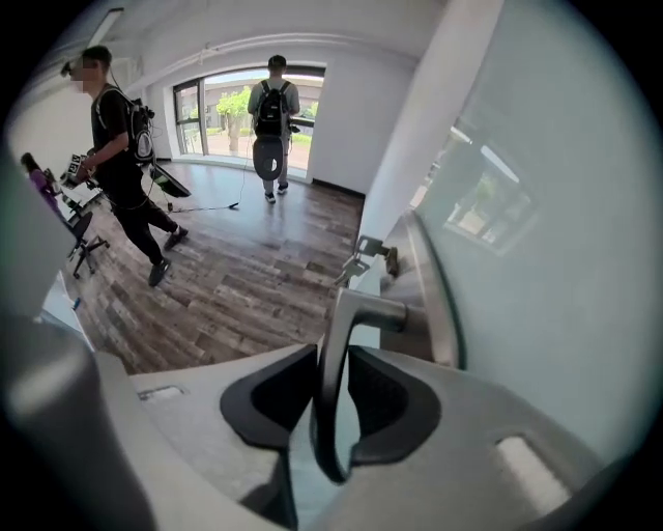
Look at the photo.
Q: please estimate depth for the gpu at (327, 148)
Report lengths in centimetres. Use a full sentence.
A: I can't find the gpu in this picture.
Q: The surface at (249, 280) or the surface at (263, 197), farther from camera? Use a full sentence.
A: Of the surface at (249, 280) and the surface at (263, 197), the one farther from the camera is the surface at (263, 197).
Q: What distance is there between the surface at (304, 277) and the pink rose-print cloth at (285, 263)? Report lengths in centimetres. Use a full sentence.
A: I can't tell, because I don't see any pink rose-print cloth.
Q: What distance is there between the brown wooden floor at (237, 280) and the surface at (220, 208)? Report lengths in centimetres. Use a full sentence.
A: From the brown wooden floor at (237, 280) to the surface at (220, 208) it is 108 centimeters.
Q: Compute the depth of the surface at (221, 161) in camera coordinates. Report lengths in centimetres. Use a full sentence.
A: The camera depth at the surface at (221, 161) is 219 centimeters.
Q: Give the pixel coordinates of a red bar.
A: This image doesn't seem to have a red bar in it.
